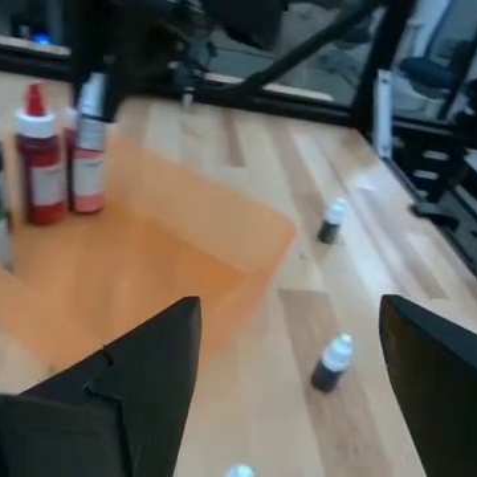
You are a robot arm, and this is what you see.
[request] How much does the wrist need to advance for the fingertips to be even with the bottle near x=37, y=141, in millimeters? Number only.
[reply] 249
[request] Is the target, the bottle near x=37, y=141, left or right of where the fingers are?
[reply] left
